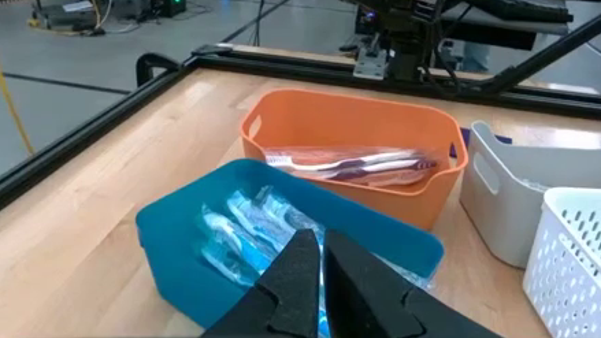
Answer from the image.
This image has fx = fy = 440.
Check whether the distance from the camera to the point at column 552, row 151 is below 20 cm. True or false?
false
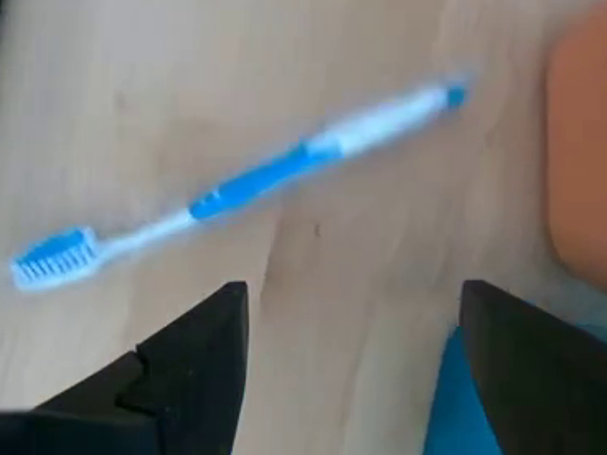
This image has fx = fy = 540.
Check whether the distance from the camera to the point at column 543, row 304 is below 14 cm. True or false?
false
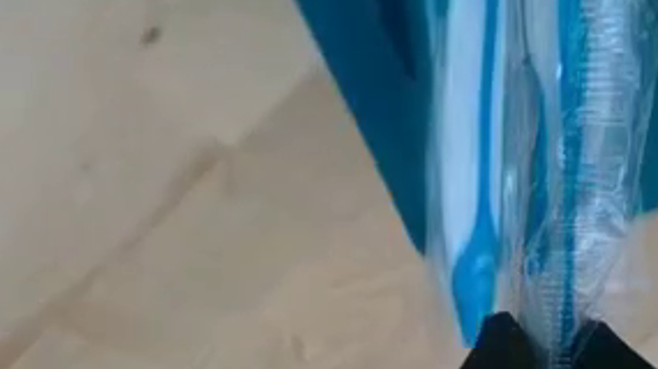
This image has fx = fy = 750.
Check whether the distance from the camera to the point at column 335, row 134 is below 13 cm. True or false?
false
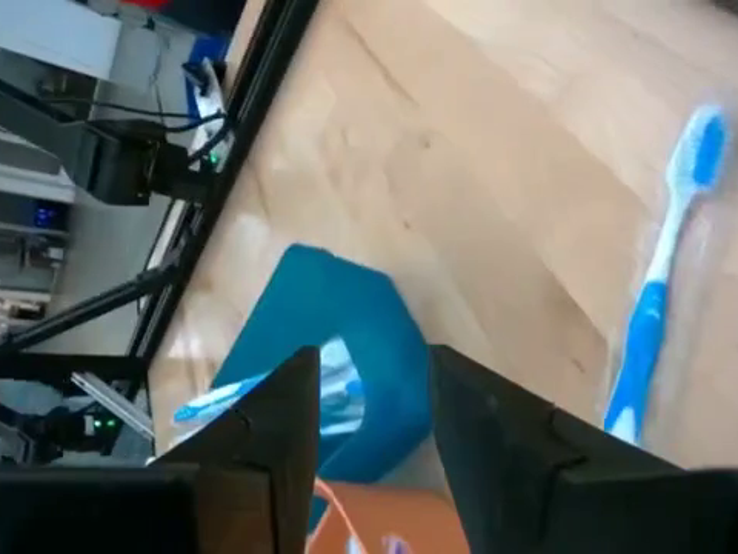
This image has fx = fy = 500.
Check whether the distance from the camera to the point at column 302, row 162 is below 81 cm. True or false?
true
